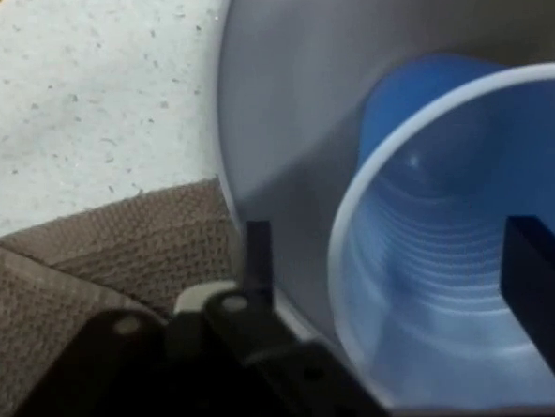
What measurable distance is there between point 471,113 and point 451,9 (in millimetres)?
37

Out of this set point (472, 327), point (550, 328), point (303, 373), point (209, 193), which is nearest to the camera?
point (303, 373)

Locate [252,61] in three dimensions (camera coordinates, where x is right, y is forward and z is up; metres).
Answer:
(-0.009, 0.245, 0.053)

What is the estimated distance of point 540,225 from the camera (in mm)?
157

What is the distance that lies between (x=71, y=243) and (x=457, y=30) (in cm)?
16.6

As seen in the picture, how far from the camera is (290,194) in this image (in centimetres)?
26.5

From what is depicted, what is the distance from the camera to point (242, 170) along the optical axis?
10.20 inches

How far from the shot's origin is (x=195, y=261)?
0.27 meters

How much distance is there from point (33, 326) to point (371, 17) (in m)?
0.18

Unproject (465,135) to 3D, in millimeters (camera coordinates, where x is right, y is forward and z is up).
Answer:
(66, 242, 26)

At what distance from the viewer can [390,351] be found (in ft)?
0.62

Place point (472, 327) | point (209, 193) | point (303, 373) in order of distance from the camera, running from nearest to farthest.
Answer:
point (303, 373) → point (472, 327) → point (209, 193)

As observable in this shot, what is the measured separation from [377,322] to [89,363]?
0.10 meters

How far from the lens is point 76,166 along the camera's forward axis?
0.27 meters

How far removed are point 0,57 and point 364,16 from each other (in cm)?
13.3

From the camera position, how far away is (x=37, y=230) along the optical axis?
10.63 inches

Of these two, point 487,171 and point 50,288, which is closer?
point 487,171

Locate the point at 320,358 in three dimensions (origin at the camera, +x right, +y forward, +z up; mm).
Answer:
(6, 100, -22)

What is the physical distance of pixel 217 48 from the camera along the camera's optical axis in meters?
0.24

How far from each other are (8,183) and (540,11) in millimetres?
209

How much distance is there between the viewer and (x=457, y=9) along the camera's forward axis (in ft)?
0.80

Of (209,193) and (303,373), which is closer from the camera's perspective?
(303,373)

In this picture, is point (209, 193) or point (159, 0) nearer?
point (159, 0)
